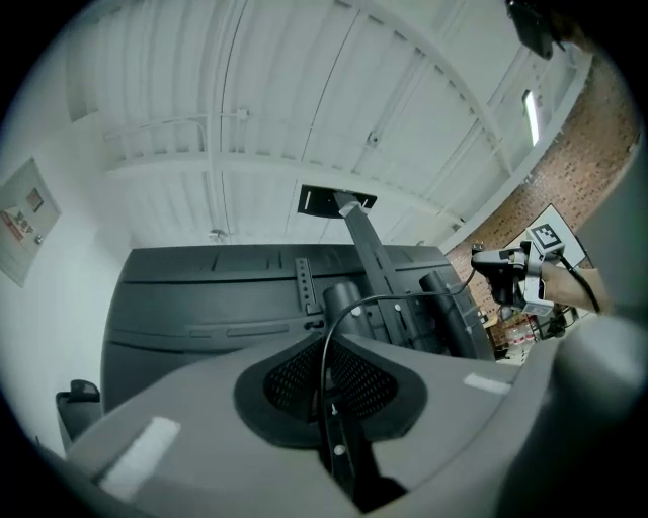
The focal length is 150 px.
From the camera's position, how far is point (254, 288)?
0.292 m

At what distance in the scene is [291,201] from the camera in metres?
1.653

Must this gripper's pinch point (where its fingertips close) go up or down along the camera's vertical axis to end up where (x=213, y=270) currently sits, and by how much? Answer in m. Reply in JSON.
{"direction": "up", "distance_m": 0.027}

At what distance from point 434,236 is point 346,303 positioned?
382.0 cm

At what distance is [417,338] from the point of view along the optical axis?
21.8cm

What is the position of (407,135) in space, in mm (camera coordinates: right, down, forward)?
(877, -1268, 1184)

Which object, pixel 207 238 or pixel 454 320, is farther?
pixel 207 238

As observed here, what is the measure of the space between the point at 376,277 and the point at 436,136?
2053 mm

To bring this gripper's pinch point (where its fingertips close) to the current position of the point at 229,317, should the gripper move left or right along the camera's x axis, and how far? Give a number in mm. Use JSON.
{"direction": "left", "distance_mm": 176}

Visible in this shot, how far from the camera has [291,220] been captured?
6.151 feet

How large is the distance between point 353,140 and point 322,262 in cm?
141.8

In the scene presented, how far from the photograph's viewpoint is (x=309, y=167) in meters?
1.268

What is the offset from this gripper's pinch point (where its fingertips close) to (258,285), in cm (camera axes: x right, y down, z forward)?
(-13.8, 0.3, 18.8)

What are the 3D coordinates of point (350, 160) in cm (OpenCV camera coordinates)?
(29.5, -100.0, 137.7)

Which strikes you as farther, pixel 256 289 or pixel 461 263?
pixel 461 263

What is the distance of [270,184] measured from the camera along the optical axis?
1.418 m

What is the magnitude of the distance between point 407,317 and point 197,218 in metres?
2.091

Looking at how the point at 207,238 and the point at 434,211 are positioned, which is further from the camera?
the point at 434,211

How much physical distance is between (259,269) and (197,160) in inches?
50.43

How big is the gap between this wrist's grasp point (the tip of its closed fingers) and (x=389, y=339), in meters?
0.163

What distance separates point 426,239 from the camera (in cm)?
302.1

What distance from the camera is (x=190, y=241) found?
1.697m

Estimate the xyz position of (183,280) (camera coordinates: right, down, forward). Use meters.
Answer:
(-0.290, 0.047, 0.255)

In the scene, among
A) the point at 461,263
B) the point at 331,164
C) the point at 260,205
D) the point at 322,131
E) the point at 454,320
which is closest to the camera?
the point at 454,320

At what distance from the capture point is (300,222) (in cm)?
194.4

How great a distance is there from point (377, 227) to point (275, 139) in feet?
6.211

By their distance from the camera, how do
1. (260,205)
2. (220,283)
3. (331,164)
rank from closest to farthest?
(220,283), (331,164), (260,205)
